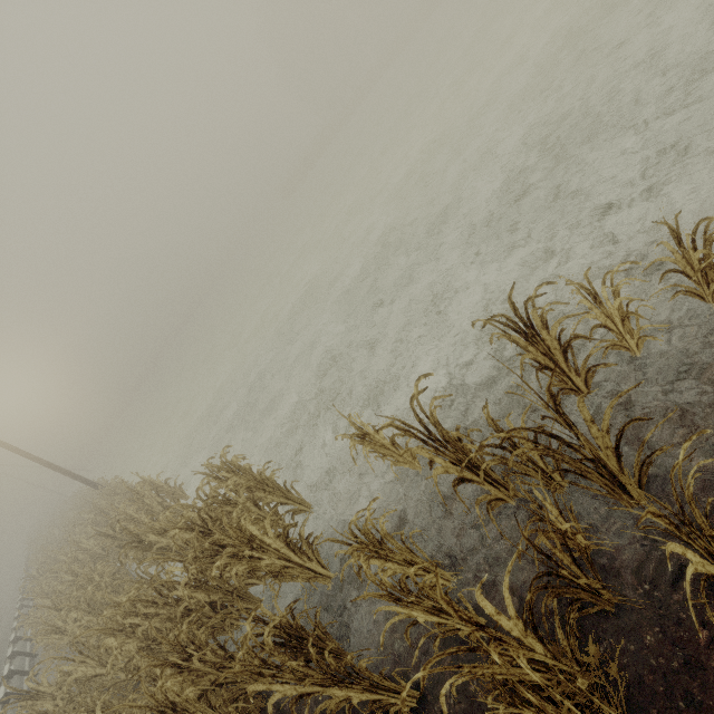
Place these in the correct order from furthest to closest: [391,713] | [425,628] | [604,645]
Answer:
1. [425,628]
2. [391,713]
3. [604,645]

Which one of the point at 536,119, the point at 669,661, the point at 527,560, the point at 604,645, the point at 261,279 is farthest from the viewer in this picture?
the point at 261,279

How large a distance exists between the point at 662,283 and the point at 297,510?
20.0 feet

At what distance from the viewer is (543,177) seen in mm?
6957

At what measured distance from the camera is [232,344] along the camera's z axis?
23.4 metres

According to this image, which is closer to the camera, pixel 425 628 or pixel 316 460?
pixel 425 628

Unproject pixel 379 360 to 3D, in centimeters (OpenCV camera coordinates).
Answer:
(50, 8, 775)

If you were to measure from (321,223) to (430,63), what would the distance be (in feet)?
53.9

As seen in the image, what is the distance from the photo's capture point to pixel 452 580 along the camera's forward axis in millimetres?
3852

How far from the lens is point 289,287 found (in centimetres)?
1948

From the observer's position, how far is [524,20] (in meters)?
14.1

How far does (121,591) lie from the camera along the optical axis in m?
9.37

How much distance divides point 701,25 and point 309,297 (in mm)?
12215

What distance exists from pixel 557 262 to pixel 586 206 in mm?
1109

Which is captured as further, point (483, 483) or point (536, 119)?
point (536, 119)

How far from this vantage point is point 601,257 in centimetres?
486

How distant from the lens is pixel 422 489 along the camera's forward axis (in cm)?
491

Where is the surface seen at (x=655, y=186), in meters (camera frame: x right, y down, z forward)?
(4.05, -2.31, 4.85)

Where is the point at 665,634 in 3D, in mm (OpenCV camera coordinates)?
(2170, 1951, 2512)

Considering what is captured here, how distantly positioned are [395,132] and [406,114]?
6.08ft

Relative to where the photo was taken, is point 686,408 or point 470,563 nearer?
point 686,408

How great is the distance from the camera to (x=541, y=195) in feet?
21.9
